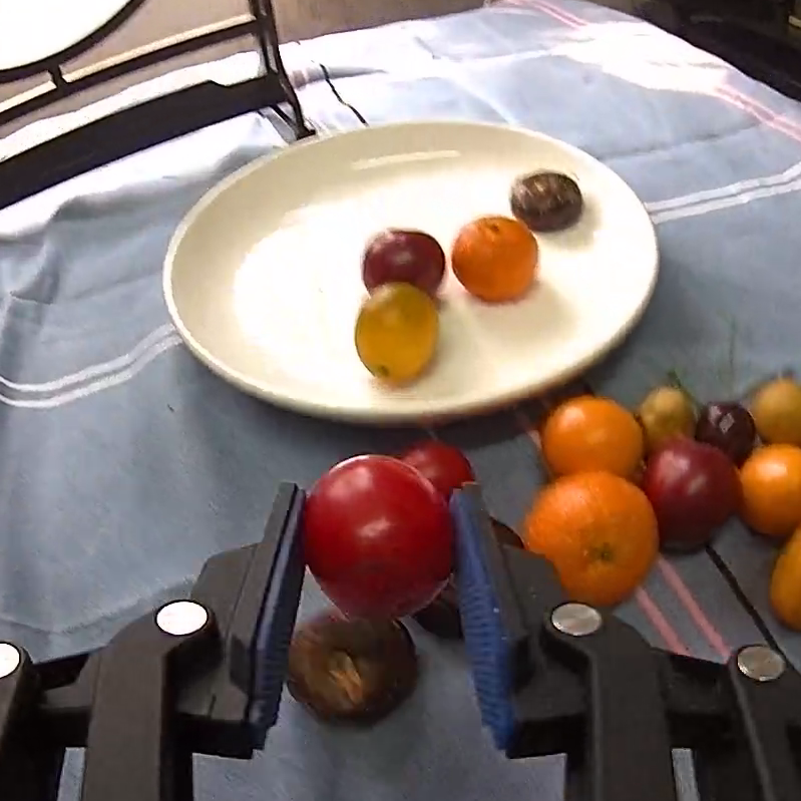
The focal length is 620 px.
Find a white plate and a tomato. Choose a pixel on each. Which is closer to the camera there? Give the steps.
White plate: pixel (265, 260), depth ≈ 34.9 cm
Tomato: pixel (376, 526), depth ≈ 10.6 cm
Comparison: 10.6 < 34.9
Answer: tomato
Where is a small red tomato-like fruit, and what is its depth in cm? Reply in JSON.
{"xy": [694, 486], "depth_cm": 18.8}
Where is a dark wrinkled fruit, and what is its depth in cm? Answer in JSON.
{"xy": [548, 201], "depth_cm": 32.9}
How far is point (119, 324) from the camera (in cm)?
34.0
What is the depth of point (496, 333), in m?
0.287
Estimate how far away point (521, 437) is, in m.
0.251
